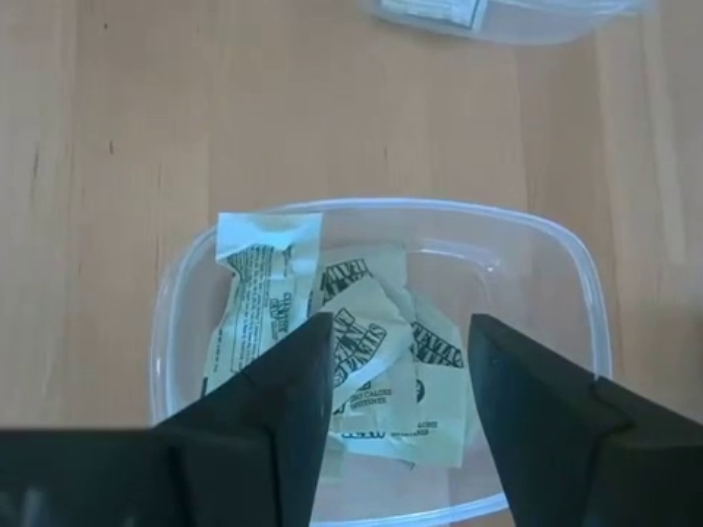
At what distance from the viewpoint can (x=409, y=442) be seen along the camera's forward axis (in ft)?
0.568

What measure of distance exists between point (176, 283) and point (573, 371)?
14.0 cm

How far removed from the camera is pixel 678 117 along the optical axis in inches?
9.84

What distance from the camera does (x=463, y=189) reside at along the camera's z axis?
0.210 m

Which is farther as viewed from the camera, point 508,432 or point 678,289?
point 678,289

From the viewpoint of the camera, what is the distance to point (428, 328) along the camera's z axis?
0.593ft

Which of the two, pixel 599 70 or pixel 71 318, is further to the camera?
pixel 599 70

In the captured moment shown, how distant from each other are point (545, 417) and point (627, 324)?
0.186 metres

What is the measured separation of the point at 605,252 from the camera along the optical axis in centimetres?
22.7

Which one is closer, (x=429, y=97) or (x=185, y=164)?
(x=185, y=164)

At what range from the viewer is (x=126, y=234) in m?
0.172

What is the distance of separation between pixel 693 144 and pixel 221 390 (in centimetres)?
28.4

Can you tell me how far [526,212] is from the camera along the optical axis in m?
0.218

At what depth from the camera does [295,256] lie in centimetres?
14.8

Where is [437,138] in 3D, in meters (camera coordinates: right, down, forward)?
(0.038, -0.055, 0.210)

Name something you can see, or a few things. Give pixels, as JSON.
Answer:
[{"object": "clear plastic bin", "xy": [576, 271]}]

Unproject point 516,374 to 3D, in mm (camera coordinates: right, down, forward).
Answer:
(28, 19, 80)

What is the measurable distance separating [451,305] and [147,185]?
12.9cm
